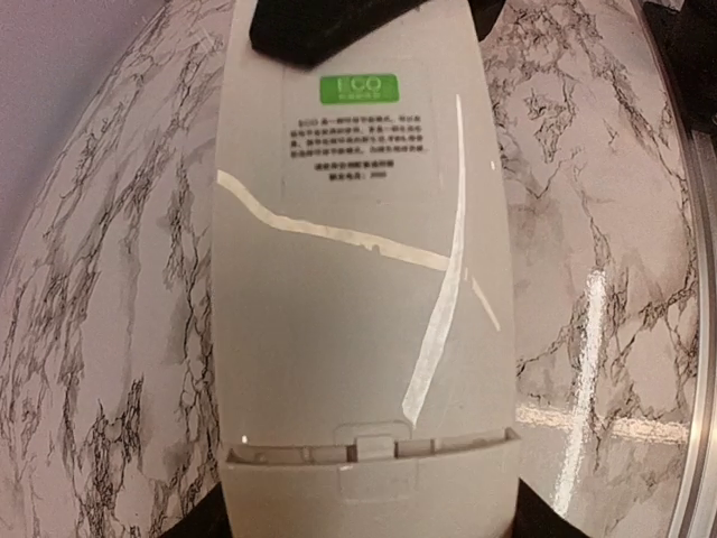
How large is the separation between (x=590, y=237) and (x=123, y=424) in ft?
1.203

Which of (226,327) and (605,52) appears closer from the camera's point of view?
(226,327)

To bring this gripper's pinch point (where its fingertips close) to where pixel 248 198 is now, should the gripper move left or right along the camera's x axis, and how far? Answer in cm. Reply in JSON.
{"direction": "left", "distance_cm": 2.1}

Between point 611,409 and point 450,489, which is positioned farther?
point 611,409

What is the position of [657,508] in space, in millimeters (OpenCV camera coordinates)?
(177, 140, 152)

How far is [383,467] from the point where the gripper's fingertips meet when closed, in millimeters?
39

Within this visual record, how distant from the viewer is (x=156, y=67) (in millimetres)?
393

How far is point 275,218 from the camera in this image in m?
0.062

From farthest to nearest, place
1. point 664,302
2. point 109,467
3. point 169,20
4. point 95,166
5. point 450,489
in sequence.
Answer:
1. point 169,20
2. point 95,166
3. point 109,467
4. point 664,302
5. point 450,489

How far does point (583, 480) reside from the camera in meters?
0.171

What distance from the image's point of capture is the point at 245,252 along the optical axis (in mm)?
62

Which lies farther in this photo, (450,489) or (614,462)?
(614,462)

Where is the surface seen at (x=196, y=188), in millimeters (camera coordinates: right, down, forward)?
(-144, -75, 296)

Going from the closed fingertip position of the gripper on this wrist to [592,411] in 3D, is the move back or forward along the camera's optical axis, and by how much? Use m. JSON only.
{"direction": "forward", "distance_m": 0.090}

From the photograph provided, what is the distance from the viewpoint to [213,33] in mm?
388

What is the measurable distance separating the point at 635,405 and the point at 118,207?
452 mm

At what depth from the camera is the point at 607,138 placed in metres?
0.236

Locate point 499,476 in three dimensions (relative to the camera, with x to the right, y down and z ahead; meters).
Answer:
(0.025, 0.037, 0.061)

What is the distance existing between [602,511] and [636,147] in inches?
10.07

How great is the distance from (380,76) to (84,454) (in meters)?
0.356

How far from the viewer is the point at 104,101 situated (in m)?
0.402

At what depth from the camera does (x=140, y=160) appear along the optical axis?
0.330 metres

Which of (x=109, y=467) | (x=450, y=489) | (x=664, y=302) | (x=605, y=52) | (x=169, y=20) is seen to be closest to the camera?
(x=450, y=489)

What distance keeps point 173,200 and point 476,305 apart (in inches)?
12.21

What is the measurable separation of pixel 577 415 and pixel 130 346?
32.1 centimetres

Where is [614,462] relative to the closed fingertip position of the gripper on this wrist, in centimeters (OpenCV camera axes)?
(14.5, 5.5, 7.7)

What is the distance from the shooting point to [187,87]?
1.163 ft
